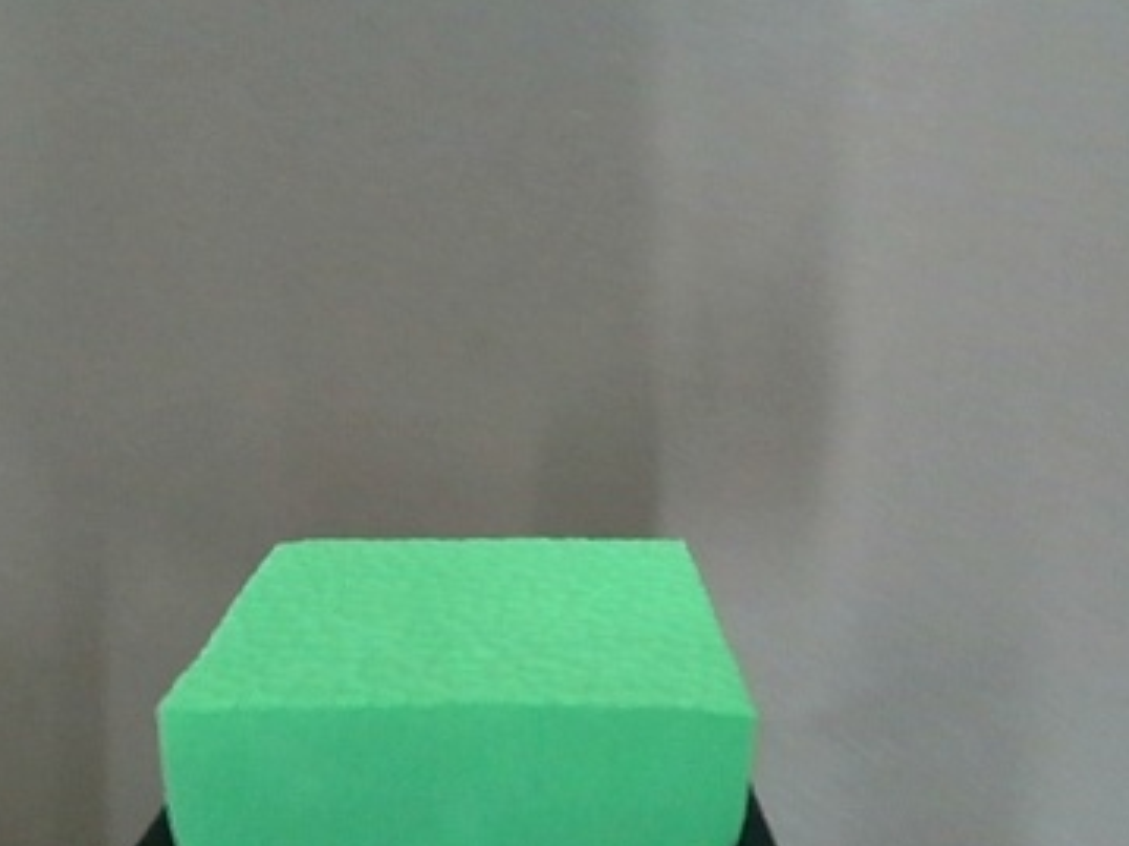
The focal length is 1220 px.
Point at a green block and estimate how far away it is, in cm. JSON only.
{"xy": [457, 762], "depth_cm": 12.2}
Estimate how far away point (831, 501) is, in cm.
20.1
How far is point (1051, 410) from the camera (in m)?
0.198
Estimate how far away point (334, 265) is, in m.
0.204
